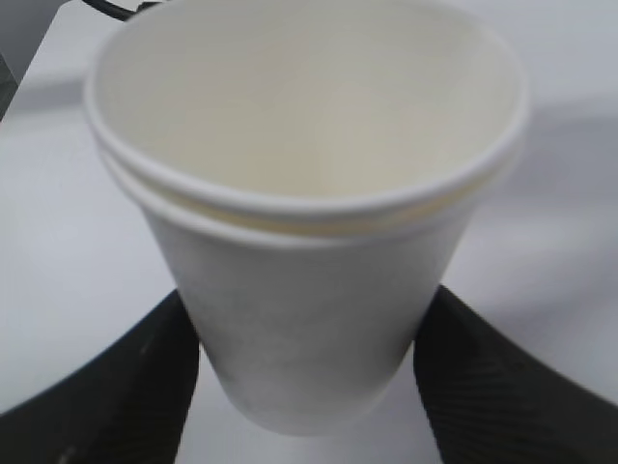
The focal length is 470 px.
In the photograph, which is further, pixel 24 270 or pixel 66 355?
pixel 24 270

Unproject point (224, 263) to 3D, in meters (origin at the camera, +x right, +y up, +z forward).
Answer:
(-0.012, -0.007, 0.068)

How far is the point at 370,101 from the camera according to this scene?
111mm

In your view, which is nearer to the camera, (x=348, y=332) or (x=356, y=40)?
(x=348, y=332)

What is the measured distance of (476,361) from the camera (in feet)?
0.276

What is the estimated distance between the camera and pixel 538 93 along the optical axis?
0.369 meters

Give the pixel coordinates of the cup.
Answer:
[309, 193]

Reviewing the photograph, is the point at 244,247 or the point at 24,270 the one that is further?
the point at 24,270

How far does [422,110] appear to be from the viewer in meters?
0.102

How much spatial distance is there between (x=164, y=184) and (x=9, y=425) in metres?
0.040

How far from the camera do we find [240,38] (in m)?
0.103

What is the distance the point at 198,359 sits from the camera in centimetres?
11.7

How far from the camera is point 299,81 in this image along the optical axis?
0.368ft

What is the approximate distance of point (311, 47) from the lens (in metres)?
0.108

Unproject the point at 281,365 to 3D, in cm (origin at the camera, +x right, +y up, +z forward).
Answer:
(-0.6, -2.9, 9.2)

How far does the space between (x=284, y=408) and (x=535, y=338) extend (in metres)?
0.145

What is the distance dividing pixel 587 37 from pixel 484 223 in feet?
0.925

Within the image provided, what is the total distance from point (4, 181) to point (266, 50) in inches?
12.27
